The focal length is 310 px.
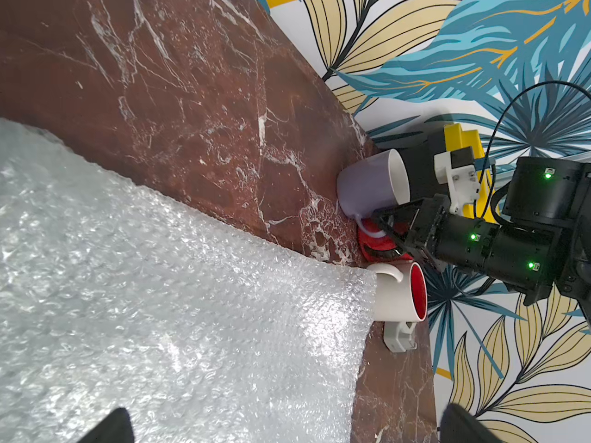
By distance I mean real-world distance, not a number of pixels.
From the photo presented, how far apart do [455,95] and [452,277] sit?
45.7 centimetres

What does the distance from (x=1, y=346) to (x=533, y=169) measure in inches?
16.83

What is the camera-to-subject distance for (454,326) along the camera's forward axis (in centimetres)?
80.4

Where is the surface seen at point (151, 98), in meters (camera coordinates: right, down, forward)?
(-0.117, -0.092, 0.252)

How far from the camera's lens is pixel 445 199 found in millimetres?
381

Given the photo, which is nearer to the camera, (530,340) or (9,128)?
(9,128)

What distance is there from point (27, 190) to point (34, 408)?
0.334 ft

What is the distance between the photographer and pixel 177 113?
27.0cm

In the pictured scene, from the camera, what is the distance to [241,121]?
33.8 cm

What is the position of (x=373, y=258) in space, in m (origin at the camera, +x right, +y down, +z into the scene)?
(0.126, 0.058, 0.509)

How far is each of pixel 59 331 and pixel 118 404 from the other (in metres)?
0.055

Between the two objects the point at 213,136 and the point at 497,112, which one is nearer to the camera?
the point at 213,136

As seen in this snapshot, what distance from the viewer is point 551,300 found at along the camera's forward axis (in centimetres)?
70.5

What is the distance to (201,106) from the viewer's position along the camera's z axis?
0.965ft

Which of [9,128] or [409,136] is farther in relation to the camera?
[409,136]

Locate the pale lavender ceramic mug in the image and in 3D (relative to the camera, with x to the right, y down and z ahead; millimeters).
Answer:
[369, 184], at (105, -49, 454)

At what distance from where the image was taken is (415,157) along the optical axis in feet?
2.013

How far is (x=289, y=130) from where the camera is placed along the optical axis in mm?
412
